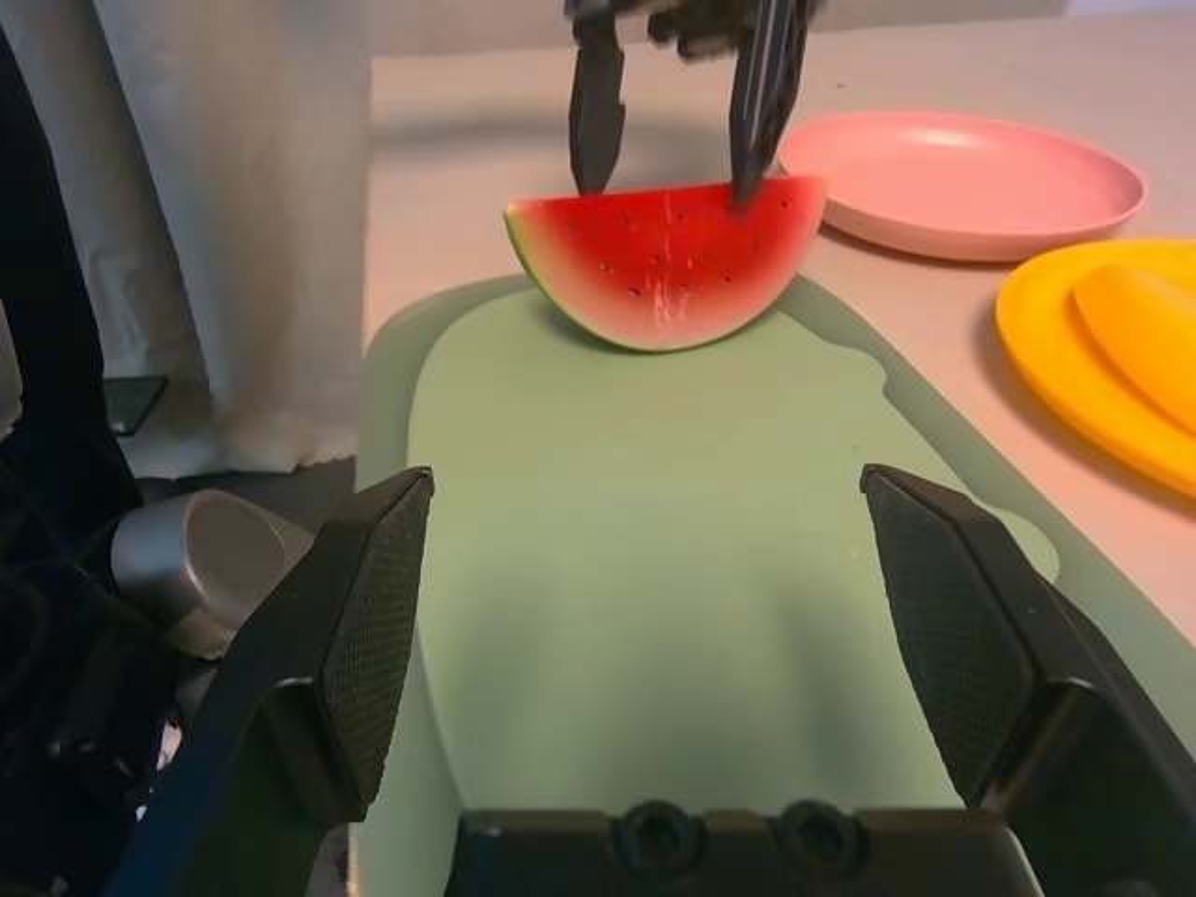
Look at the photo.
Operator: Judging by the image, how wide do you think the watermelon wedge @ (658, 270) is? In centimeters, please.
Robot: Probably around 5.6 centimeters.
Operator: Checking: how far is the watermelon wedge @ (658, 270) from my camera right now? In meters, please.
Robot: 0.261 meters, roughly.
